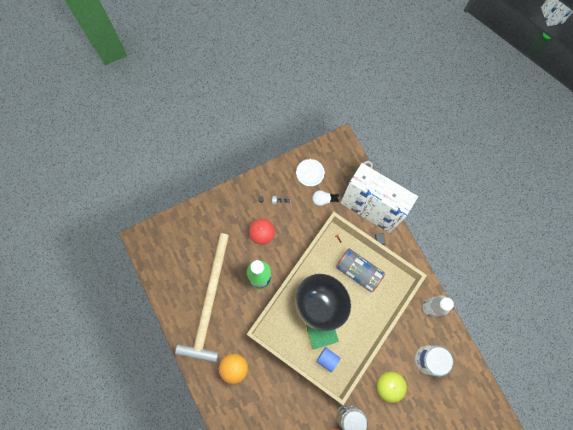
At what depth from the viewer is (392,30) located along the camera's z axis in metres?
2.586

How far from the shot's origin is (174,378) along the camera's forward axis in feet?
7.190

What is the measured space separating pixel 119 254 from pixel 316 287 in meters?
1.199

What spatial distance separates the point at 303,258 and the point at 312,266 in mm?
79

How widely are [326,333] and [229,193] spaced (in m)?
0.478

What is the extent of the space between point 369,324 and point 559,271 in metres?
1.307

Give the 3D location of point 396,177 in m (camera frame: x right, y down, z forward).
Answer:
(0.503, -0.169, 2.409)

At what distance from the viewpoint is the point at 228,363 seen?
4.455 ft

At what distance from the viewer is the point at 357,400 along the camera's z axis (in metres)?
1.403

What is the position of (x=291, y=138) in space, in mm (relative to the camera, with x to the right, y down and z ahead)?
(22, -352, 2446)

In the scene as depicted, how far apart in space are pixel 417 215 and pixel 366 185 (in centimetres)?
111.4

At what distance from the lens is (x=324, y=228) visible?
1.434m

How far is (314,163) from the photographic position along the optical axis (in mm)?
1543

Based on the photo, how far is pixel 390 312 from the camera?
1.455m

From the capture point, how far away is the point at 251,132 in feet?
8.038

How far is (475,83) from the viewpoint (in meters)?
2.527

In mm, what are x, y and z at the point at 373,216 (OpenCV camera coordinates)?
(241, 3, 1457)

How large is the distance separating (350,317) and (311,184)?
390 millimetres
